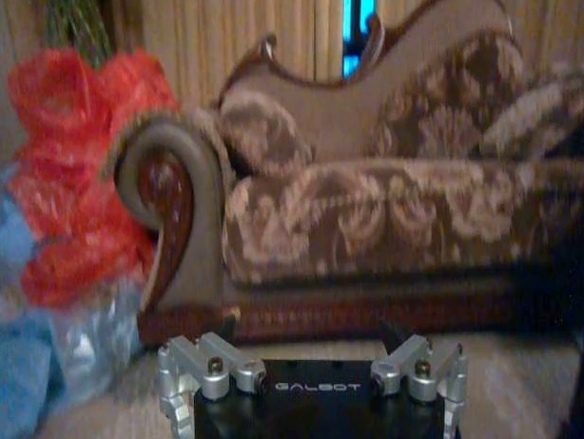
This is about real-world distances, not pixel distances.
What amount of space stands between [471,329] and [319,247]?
2.218 feet

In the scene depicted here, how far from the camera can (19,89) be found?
1.092 m

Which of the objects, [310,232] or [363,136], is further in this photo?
[363,136]

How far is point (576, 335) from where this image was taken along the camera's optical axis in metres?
1.064

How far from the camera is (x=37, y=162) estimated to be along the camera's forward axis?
1.131 m

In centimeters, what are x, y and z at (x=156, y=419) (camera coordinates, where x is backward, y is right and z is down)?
(-84.5, -37.4, 41.3)

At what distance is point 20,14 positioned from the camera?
71.82 inches

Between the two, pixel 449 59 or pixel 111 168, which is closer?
pixel 111 168

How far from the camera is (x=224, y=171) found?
95.3cm

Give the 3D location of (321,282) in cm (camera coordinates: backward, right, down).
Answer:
(-99.8, 9.6, 15.1)

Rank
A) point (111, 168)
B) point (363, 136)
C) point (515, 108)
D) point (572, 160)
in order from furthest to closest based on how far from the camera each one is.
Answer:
point (363, 136) → point (515, 108) → point (572, 160) → point (111, 168)

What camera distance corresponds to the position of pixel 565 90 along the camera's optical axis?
3.926 ft

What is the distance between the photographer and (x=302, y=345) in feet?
3.471

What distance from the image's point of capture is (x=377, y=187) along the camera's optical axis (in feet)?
2.950

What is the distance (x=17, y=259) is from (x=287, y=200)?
0.915m

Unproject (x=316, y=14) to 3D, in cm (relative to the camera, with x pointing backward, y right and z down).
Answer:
(-217.7, 16.9, -107.8)

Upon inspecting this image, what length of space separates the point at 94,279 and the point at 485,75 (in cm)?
179.5

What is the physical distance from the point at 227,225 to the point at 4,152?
5.739ft

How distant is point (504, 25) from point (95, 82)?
211.9 centimetres

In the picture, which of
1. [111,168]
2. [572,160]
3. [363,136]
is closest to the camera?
[111,168]

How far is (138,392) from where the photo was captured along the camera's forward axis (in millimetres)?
927

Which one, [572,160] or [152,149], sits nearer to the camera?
[152,149]

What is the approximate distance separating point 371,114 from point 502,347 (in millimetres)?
1034
